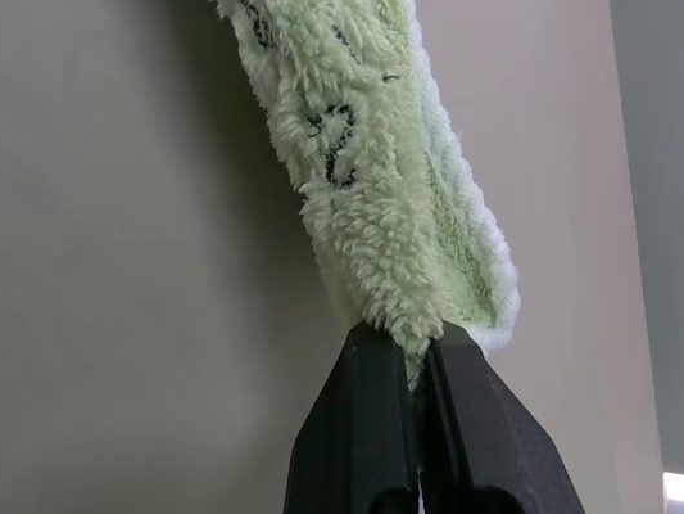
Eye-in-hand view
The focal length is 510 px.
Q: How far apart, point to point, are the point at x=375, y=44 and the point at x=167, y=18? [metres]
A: Just about 0.046 metres.
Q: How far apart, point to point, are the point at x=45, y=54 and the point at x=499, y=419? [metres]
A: Just about 0.091 metres.
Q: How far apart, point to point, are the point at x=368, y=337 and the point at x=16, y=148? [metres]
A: Just about 0.063 metres.
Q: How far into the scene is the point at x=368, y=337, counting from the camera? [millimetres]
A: The camera is 79 millimetres from the point at x=368, y=337.
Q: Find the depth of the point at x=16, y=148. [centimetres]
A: The camera is 8.0 centimetres from the point at x=16, y=148.
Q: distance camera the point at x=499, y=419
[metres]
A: Roughly 0.068 metres.
